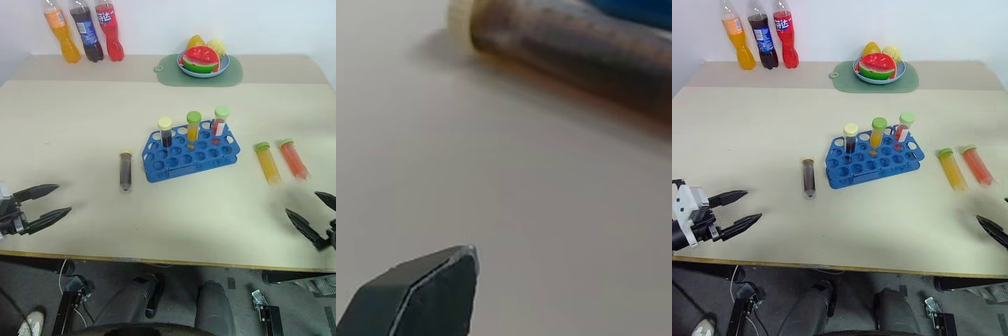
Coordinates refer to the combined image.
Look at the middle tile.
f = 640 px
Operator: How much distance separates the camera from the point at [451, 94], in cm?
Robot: 25.3 cm
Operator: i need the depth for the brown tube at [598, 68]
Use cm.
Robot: 22.3 cm
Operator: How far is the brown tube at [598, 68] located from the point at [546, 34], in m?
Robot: 0.024 m
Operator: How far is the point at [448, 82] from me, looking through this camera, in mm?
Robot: 258 mm
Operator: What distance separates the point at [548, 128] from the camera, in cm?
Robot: 23.1 cm
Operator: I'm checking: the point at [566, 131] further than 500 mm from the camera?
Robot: No
